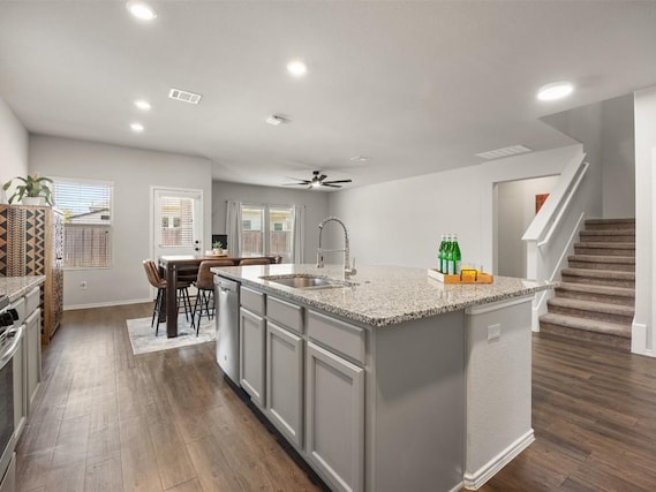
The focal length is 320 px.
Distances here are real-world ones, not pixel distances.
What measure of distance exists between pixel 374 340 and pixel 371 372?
0.40 feet

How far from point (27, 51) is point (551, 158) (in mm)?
6535

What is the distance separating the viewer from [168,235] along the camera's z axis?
5.84 metres

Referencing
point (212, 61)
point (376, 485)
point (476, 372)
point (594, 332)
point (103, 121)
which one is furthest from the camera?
point (103, 121)

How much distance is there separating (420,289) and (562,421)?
1351mm

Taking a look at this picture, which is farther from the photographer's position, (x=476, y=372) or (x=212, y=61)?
(x=212, y=61)

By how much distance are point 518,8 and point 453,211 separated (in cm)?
492

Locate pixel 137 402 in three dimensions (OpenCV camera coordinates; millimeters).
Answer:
(-1338, 1104, 2288)

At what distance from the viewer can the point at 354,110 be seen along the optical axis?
3.67 meters

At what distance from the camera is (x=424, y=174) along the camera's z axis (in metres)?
7.19

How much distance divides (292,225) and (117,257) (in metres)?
4.81

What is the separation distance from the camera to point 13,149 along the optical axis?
13.1 feet

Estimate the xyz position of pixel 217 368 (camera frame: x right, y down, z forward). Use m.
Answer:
(-0.99, 1.10, 2.90)

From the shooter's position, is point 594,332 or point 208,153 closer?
point 594,332

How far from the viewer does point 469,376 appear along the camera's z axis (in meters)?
1.49

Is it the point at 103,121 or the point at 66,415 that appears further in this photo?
the point at 103,121

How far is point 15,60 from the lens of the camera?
9.16 feet

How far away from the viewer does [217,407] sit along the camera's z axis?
223cm

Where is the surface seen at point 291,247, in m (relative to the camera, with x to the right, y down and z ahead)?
(-1.07, 0.03, 9.48)

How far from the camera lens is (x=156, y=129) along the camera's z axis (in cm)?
444

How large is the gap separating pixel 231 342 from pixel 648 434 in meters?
2.71

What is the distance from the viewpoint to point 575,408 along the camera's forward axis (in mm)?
2151

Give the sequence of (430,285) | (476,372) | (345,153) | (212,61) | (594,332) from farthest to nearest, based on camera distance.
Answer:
(345,153)
(594,332)
(212,61)
(430,285)
(476,372)
